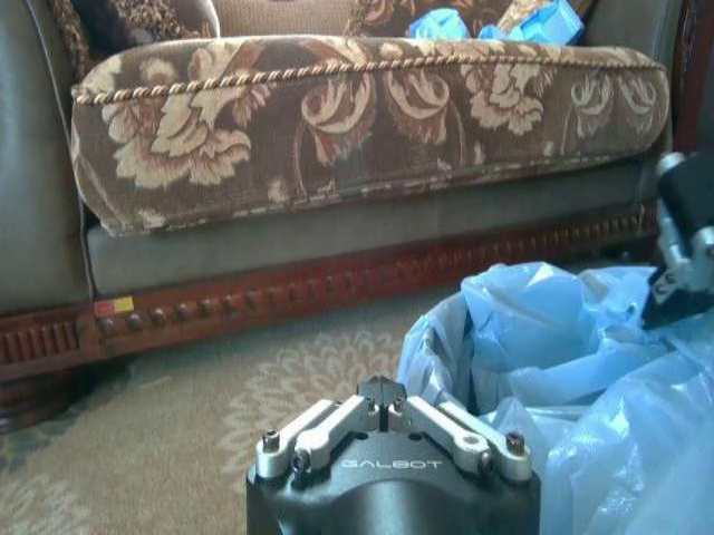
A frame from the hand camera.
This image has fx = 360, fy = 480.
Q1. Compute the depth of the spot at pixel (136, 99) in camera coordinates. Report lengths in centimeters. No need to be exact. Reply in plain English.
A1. Measured from the camera, the spot at pixel (136, 99) is 52 cm away.

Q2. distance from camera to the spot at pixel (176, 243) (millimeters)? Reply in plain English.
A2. Along the camera's viewing axis, the spot at pixel (176, 243) is 636 mm out.

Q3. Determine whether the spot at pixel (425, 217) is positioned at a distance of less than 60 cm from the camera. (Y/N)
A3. N

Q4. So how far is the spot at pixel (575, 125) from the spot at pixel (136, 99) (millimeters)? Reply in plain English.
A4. distance from the spot at pixel (575, 125) to the spot at pixel (136, 99) is roughly 849 mm

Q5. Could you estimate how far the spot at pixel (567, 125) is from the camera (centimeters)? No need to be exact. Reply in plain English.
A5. The spot at pixel (567, 125) has a depth from the camera of 80 cm.

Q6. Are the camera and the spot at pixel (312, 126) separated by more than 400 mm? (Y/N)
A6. Y

